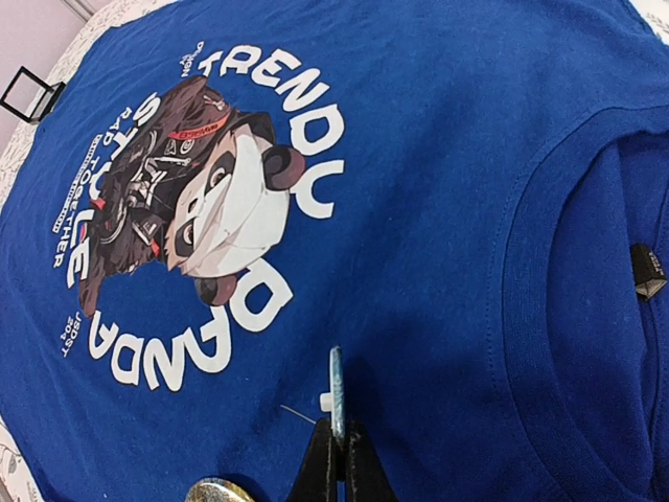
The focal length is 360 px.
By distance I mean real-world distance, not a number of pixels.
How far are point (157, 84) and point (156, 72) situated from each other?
21mm

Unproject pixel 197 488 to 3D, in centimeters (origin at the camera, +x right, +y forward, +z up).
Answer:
(-6.0, 12.1, -10.3)

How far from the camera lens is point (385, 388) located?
11.5cm

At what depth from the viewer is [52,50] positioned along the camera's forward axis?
517mm

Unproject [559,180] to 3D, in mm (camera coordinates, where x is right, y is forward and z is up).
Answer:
(84, 115, 26)

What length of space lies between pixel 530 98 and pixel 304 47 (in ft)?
0.433

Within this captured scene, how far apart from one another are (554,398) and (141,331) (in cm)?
18.4

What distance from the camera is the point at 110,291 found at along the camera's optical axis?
18.2 cm

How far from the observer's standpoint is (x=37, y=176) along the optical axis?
0.298 meters

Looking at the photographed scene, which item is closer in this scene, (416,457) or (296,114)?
(416,457)

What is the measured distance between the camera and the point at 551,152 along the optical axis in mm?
120

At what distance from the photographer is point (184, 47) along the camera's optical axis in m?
0.251

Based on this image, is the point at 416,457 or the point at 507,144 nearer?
the point at 416,457

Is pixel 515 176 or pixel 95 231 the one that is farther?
pixel 95 231

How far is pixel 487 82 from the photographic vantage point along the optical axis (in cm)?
14.0

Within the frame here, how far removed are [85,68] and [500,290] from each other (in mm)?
537

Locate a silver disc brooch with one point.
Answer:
(337,385)

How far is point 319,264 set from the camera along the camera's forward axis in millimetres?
139
